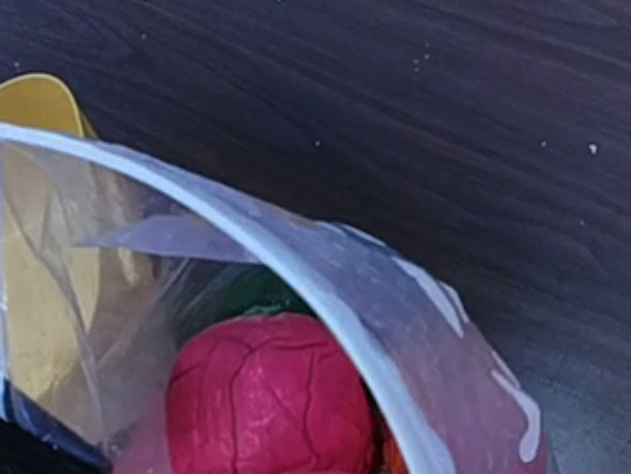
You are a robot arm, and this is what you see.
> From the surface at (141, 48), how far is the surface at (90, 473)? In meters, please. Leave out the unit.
0.461
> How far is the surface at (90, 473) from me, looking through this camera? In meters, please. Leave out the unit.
0.123
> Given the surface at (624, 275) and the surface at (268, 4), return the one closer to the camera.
surface at (624, 275)
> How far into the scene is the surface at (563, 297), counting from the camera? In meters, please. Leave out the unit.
0.345
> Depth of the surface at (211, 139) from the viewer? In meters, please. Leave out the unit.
0.458
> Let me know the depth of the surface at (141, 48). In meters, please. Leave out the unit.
0.522
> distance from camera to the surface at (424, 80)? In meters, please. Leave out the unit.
0.433
